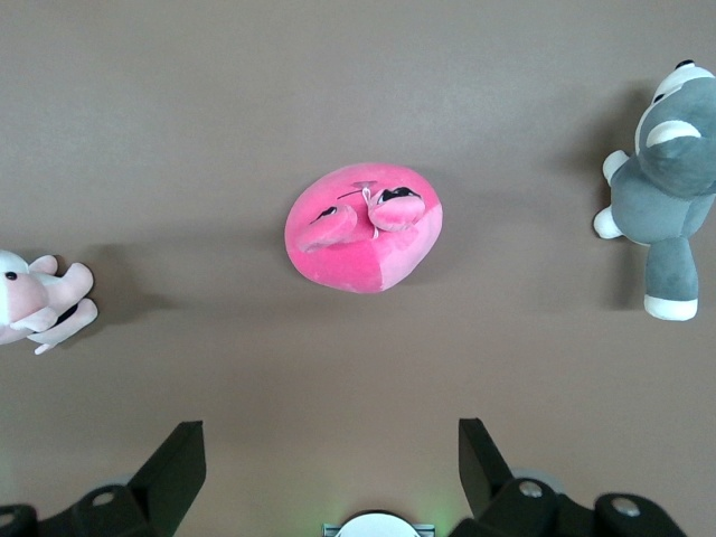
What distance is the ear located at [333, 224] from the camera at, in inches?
15.9 inches
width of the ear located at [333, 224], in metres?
0.030 metres
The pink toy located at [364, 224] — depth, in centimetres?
43.4 centimetres
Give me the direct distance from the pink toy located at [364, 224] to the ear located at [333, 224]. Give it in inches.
1.6 inches
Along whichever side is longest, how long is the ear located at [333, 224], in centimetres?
6.4 centimetres
